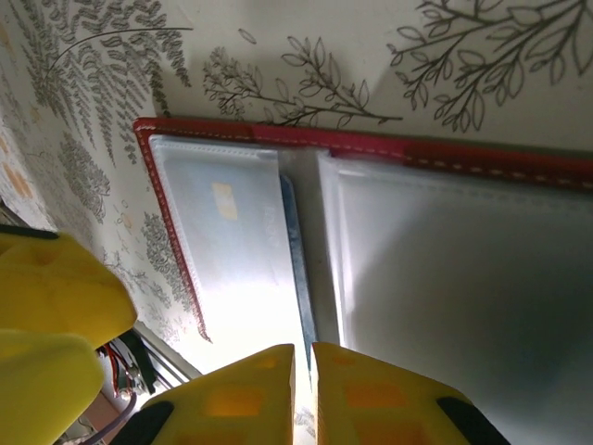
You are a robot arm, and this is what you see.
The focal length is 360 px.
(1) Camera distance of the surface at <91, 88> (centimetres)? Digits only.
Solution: 15.2
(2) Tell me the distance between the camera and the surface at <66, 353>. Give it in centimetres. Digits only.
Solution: 7.7
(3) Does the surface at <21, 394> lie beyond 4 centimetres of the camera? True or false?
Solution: True.
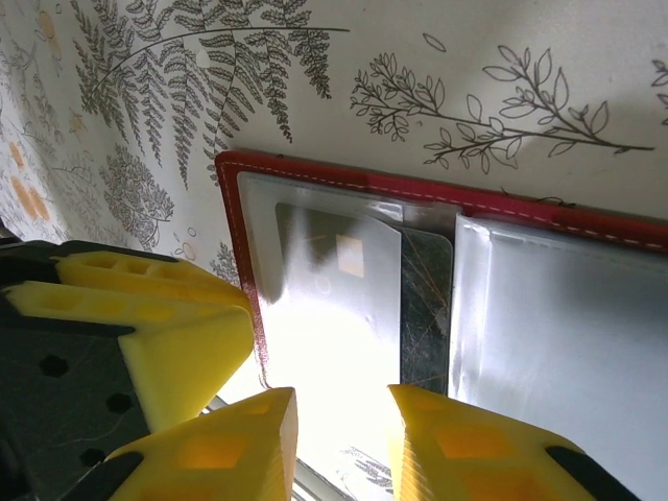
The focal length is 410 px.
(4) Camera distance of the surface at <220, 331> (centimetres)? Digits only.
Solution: 11.8
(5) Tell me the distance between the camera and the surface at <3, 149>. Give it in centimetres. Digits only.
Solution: 32.7
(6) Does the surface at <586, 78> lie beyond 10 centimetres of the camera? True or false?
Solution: False.
